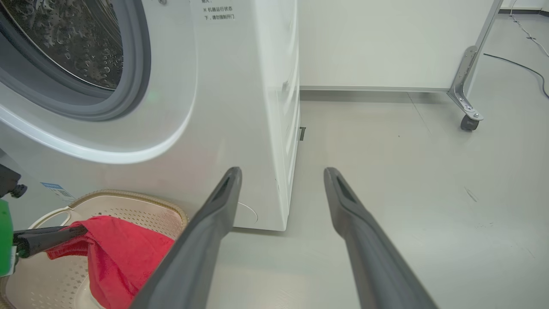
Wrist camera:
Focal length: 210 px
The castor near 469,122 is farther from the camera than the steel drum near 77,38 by 19.5 centimeters.
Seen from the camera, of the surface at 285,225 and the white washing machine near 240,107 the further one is the surface at 285,225.
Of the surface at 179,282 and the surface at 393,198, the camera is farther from the surface at 393,198.
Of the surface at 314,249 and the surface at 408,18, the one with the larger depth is the surface at 408,18.
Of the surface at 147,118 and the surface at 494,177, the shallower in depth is the surface at 147,118.
